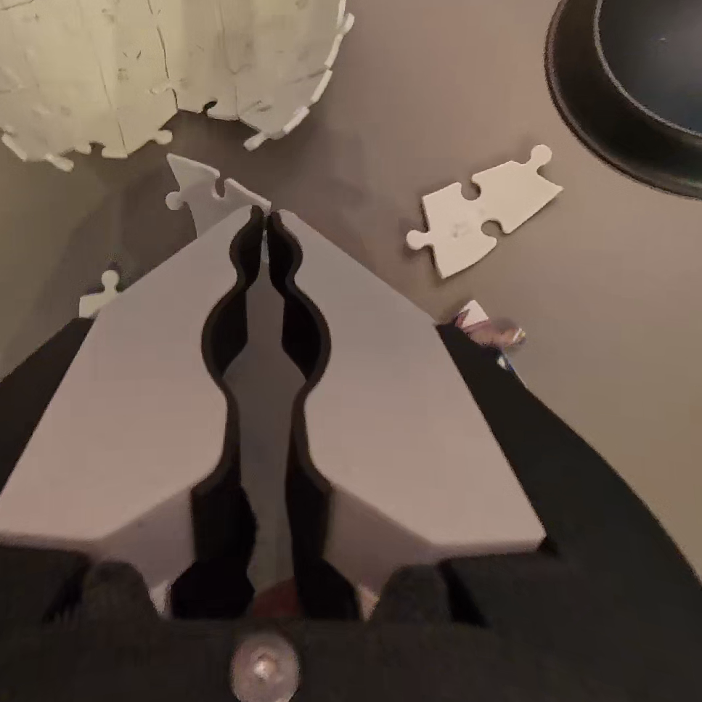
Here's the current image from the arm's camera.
How far does the surface at (213, 501) sit from the surface at (537, 357)?

11.7 cm

Which lies at a shorter distance from the camera: the surface at (416, 163) or the surface at (345, 625)?

the surface at (345, 625)

How much farther than the surface at (1, 17) is the surface at (422, 6) from the camera?

3.9 cm

